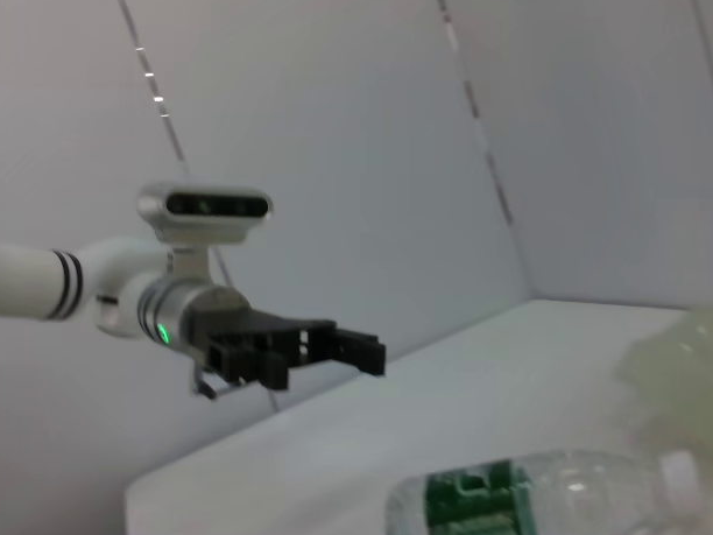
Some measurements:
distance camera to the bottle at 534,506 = 15.2 inches
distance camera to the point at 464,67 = 38.4 inches
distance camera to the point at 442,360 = 35.4 inches
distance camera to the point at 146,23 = 34.4 inches
